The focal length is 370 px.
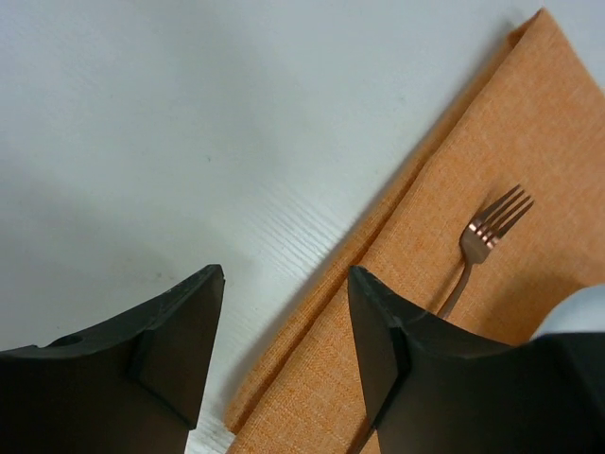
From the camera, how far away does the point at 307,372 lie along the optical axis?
0.675 ft

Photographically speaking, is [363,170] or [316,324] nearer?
[316,324]

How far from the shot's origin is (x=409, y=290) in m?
0.235

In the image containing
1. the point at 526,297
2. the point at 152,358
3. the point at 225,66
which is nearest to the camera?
the point at 152,358

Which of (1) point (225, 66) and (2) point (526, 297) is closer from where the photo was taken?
(1) point (225, 66)

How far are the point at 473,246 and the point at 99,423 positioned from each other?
0.798ft

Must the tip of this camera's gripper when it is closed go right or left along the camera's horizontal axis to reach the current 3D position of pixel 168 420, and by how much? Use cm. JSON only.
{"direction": "left", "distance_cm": 2.7}

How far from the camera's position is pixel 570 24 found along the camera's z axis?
300 mm

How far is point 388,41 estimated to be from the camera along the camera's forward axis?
9.70 inches

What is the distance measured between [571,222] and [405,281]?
0.159 meters

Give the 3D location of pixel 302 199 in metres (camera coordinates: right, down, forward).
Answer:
(-0.002, -0.020, 0.225)

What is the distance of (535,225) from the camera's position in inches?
10.76

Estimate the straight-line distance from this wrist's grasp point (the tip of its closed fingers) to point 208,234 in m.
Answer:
0.077

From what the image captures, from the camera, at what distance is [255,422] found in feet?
0.635

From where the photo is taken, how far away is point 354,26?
0.239 metres

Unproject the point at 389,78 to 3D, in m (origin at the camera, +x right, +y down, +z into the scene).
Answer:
(0.057, -0.102, 0.246)

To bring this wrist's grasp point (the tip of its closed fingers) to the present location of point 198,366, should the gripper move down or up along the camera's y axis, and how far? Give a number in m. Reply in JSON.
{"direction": "down", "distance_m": 0.026}

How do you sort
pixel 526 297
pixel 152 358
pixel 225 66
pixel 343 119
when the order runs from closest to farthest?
pixel 152 358 < pixel 225 66 < pixel 343 119 < pixel 526 297

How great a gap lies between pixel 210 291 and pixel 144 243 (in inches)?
3.45

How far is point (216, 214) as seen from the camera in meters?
0.209

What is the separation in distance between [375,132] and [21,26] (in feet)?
0.658

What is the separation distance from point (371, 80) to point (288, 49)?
0.189ft

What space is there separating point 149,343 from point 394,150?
8.12 inches

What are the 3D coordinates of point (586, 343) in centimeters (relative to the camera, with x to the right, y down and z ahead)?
(2.6, 1.0, 3.4)

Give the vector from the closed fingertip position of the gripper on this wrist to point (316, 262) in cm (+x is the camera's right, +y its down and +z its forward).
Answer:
(1.3, 0.2, 7.7)

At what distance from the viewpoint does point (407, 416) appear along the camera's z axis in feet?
0.243

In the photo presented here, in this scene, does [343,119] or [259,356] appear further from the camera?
[343,119]
